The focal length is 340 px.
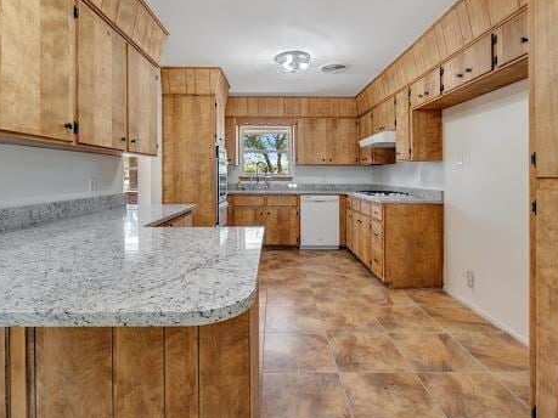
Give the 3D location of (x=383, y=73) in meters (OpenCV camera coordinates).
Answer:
(1.27, -1.67, 4.20)

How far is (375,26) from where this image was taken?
9.38 ft

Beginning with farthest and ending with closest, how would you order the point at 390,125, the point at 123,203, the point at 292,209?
the point at 292,209, the point at 390,125, the point at 123,203

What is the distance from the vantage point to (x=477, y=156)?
3.03 metres

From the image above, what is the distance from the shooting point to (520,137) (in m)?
2.53

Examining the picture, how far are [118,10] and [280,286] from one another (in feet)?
9.41

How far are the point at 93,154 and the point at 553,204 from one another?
2.66 m

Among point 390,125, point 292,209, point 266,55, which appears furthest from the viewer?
point 292,209

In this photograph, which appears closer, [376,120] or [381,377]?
[381,377]

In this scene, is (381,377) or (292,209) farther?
(292,209)

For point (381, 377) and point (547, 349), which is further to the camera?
point (381, 377)

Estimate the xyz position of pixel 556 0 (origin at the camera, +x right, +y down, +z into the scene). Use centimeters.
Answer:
(107, -81, 137)

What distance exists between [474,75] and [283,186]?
11.8 ft

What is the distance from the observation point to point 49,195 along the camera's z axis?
1.89 meters

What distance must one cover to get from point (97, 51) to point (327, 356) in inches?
92.2

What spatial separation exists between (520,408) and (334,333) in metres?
1.10

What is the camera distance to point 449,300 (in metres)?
3.43

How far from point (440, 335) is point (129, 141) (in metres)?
2.65

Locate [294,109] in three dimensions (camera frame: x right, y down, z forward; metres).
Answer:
(0.24, -1.59, 5.38)

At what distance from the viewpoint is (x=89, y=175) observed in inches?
92.8

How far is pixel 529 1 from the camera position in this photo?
4.90 ft

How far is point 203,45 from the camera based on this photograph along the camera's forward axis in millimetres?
3168

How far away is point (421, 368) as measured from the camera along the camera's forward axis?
226 cm
